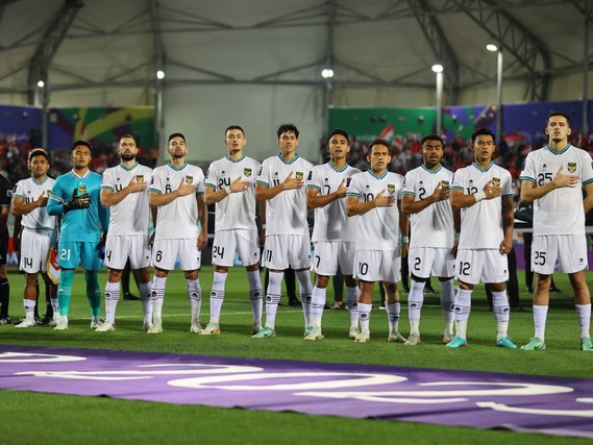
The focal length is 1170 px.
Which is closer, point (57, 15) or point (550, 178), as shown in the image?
point (550, 178)

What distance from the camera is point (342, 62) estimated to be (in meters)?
50.3

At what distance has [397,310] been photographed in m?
12.8

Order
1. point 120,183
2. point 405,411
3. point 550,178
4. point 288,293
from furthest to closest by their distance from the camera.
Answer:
point 288,293 > point 120,183 > point 550,178 > point 405,411

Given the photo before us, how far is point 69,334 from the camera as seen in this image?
13.7 meters

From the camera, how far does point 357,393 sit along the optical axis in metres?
8.50

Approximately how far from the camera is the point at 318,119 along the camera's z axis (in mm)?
50467

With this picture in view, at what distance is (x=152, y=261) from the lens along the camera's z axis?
45.9ft

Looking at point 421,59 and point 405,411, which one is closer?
point 405,411

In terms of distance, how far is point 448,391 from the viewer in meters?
8.55

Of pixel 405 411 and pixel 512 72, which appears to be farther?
pixel 512 72

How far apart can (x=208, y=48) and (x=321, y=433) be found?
144 ft

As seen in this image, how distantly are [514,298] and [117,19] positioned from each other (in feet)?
109

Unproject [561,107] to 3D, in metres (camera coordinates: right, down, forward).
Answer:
(9.96, -4.31, 44.07)

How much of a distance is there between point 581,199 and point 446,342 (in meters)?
2.11

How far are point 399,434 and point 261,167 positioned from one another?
6.81m

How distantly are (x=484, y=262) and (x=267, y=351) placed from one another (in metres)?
2.45

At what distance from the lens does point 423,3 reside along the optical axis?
153 ft

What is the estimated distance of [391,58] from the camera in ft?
164

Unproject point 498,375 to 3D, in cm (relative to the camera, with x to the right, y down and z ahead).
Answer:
(163, 123, 944)

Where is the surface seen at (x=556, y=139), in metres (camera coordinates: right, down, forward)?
(2.60, -0.84, 11.75)

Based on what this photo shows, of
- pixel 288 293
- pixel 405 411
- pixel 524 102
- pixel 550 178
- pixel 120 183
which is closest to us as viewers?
pixel 405 411

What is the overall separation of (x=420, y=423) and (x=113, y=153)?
43.3 metres
